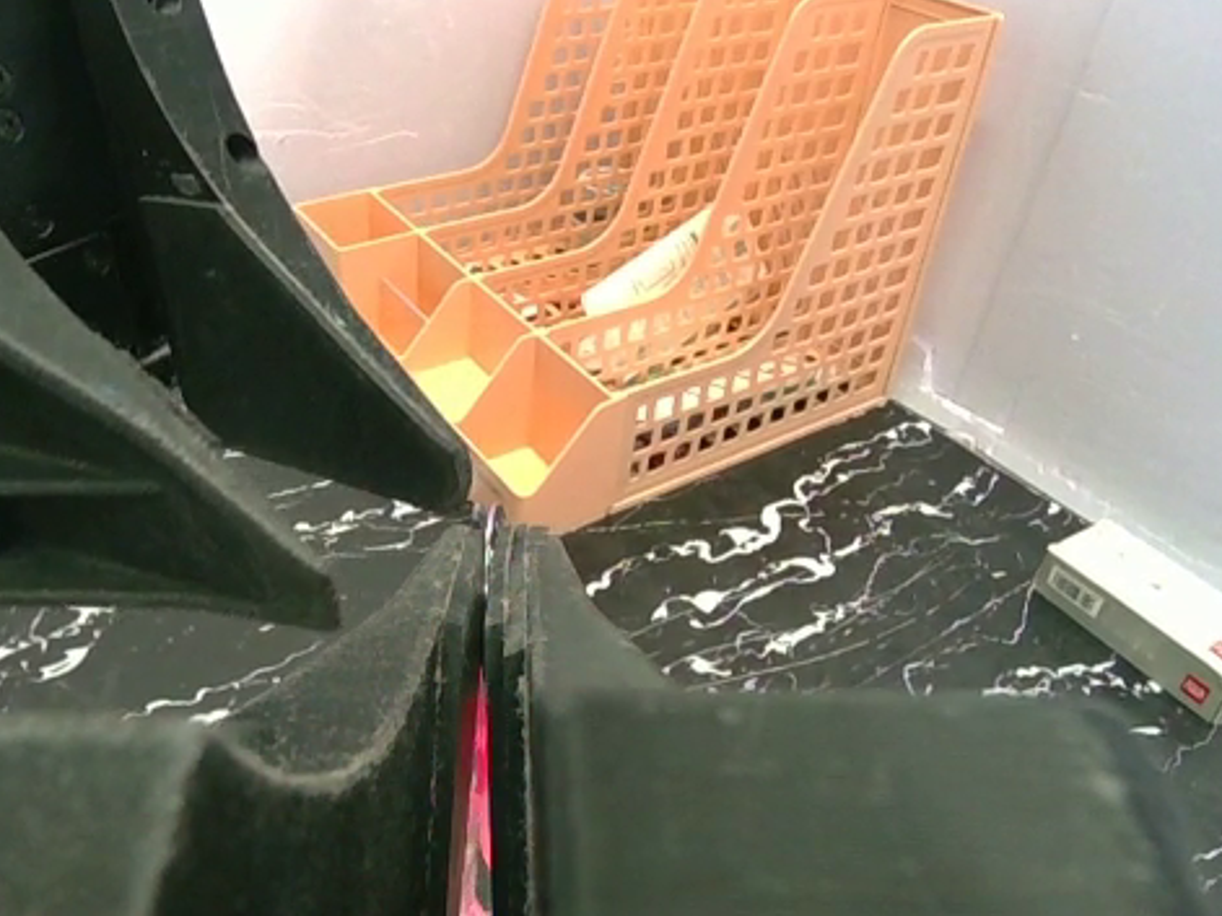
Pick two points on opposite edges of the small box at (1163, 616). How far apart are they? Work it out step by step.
Physical size ≈ 6.2 cm
Edge pixels: (1132, 664), (1192, 573)
Size in the image = √((1192 − 1132)² + (664 − 573)²) = 109 px
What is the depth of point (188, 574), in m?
0.172
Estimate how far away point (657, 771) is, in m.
0.036
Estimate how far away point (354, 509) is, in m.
0.622
